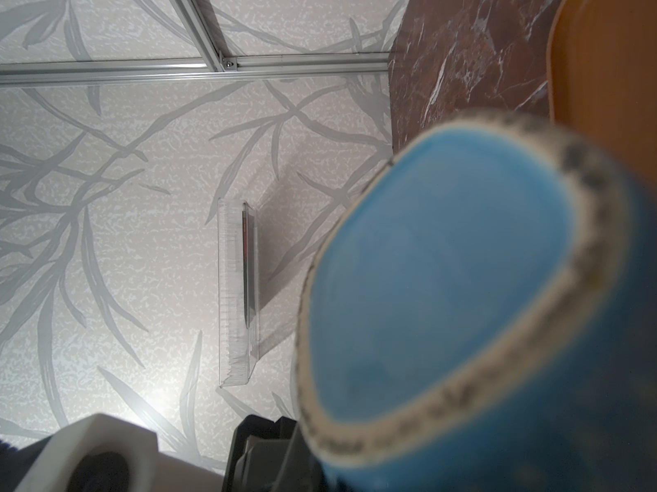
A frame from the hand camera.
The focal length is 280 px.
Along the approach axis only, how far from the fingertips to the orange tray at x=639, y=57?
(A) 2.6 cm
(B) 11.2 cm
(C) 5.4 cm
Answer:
(B) 11.2 cm
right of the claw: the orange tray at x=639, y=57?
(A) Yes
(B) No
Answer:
(A) Yes
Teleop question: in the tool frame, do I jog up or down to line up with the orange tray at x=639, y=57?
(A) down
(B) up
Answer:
(B) up
